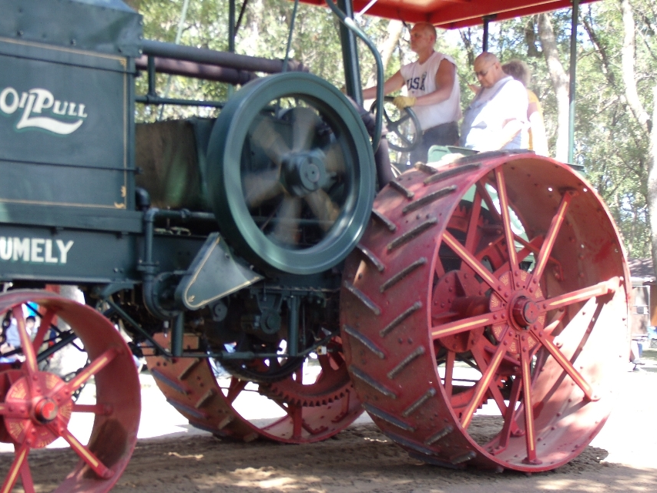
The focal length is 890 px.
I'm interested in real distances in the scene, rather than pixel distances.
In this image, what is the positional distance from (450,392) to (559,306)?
83 cm

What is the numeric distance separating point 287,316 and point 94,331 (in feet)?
4.04

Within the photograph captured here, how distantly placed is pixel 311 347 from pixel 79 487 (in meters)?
1.47

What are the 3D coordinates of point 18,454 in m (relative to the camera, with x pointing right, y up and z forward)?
(-1.15, -0.78, 3.30)

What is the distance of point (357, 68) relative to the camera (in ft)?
15.8

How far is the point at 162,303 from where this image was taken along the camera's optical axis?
389 cm

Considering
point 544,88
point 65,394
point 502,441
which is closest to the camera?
point 65,394

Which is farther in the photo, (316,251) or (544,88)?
(544,88)

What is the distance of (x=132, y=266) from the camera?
384cm

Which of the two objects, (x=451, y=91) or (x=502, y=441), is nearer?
(x=502, y=441)

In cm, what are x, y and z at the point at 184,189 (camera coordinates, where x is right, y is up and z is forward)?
(-70, 27, 430)

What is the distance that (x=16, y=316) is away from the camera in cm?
333

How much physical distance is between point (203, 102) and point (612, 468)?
304 centimetres

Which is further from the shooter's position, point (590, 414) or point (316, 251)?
point (590, 414)

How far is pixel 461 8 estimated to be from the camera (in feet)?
21.2

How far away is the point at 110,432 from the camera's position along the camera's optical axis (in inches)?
147

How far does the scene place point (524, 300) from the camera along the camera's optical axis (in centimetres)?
487

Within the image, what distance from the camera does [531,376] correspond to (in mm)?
5455

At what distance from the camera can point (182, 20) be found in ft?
16.0

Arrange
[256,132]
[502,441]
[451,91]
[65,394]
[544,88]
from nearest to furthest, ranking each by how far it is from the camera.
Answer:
[65,394], [256,132], [502,441], [451,91], [544,88]

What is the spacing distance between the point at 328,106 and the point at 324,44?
12856 millimetres

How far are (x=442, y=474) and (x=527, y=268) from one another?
2069 mm

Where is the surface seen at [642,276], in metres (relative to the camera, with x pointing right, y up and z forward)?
(9.32, -0.88, 26.61)
